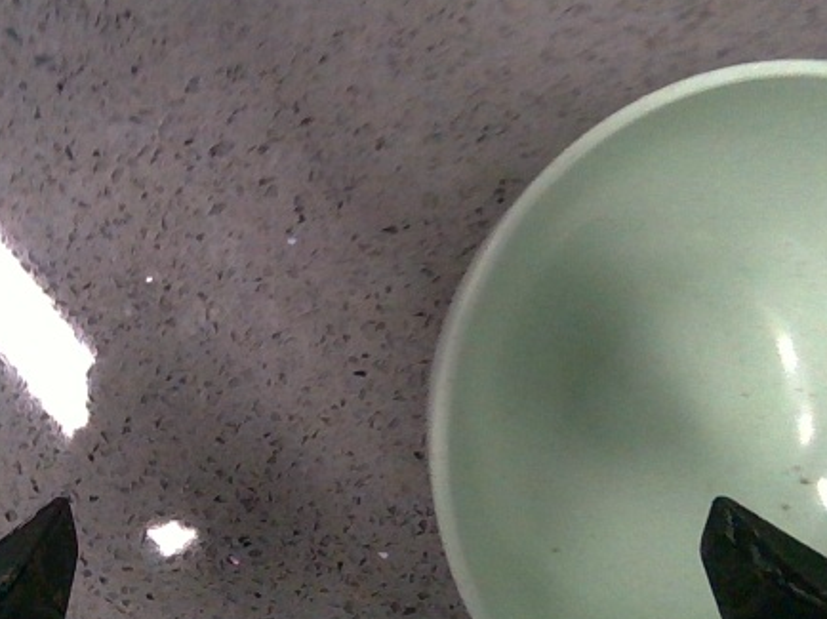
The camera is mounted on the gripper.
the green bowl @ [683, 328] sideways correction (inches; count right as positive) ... +3.2
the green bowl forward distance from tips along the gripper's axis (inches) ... 3.3
